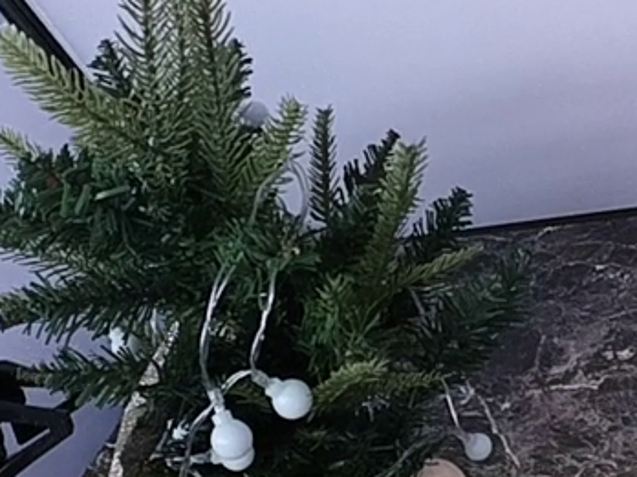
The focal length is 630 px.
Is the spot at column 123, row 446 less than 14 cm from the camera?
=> No
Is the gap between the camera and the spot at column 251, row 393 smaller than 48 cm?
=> Yes
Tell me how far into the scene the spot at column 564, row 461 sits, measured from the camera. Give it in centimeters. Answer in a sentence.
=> The range from the camera to the spot at column 564, row 461 is 42.2 cm.
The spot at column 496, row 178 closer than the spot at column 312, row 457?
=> No
